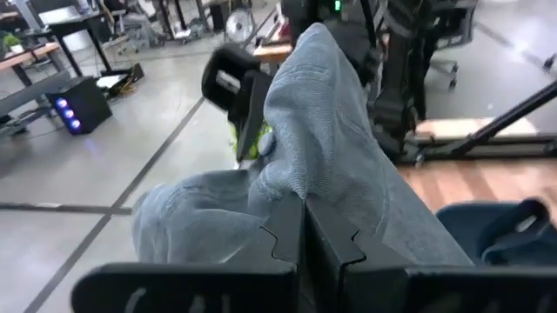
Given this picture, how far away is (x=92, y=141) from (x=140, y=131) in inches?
19.49

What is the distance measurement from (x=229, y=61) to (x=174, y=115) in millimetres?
3209

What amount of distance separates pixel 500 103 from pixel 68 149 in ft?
13.554

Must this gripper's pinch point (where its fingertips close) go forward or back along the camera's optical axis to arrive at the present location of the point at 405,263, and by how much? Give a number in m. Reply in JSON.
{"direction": "back", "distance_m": 0.050}

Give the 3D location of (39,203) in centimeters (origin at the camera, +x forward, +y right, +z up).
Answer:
(219.1, -189.4, -34.5)

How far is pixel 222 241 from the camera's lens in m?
0.121

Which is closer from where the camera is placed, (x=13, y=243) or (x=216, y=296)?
(x=216, y=296)

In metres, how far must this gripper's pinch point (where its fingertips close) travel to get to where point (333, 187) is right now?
0.017

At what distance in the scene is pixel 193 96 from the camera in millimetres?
3568

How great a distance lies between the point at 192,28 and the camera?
5.736 meters

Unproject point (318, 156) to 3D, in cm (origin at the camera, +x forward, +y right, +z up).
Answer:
(12.0, 1.6, 0.1)

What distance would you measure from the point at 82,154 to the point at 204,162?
1.361 meters

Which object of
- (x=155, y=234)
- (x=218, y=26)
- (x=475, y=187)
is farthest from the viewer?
(x=218, y=26)

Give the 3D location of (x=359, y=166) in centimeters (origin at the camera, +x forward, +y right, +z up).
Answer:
(13.0, 3.6, -0.3)

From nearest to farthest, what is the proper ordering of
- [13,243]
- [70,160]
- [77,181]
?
[13,243], [77,181], [70,160]

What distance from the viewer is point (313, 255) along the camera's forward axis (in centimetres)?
8.5

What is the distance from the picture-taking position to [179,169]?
2.321 metres

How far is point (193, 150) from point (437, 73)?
270.5 centimetres

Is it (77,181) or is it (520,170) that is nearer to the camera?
(520,170)

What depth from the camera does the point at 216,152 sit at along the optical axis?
8.084ft

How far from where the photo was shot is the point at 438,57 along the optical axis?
3463 mm

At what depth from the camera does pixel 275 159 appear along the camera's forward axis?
126 millimetres

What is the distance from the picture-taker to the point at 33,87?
2834 mm

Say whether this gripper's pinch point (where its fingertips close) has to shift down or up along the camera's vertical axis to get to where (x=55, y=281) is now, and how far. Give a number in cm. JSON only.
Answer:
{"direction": "down", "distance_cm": 67.0}

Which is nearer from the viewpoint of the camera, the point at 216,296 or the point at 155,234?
the point at 216,296

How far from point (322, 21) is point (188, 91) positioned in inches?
146.63

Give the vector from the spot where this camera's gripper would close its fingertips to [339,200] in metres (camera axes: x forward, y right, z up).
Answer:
(0.010, 0.015, 0.002)
